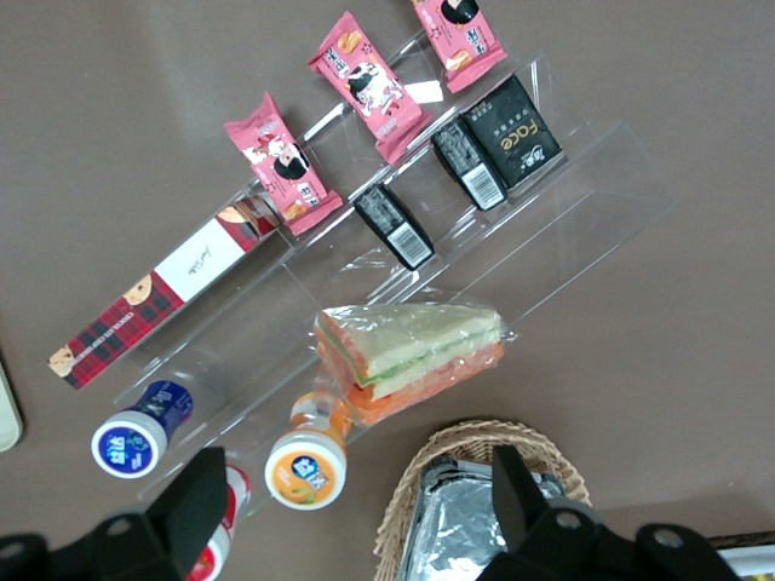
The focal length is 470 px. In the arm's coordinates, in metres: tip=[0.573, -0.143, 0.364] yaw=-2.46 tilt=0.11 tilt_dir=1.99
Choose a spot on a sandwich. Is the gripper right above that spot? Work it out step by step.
Sandwich: pixel (411, 344)
Going straight down, the gripper lands at: (394, 261)
Gap right in the picture: about 0.016 m
Gap up in the picture: about -0.015 m
Picture right, in the arm's axes = (cos(yaw), sin(yaw)) = (cos(-2.46), sin(-2.46)) = (-0.777, -0.630)
Picture up, in the arm's axes = (-sin(yaw), cos(yaw)) = (0.630, -0.777)
Move = gap right * picture right + gap up * picture up = 0.016 * (-0.777, -0.630) + (-0.015) * (0.630, -0.777) = (-0.022, 0.002) m
New position = tip + move = (0.573, -0.143) + (-0.022, 0.002) = (0.551, -0.141) m
Distance to move = sqrt((-0.022)^2 + 0.002^2) = 0.022 m
Lined up (within 0.02 m)? 0.022 >= 0.02, so no
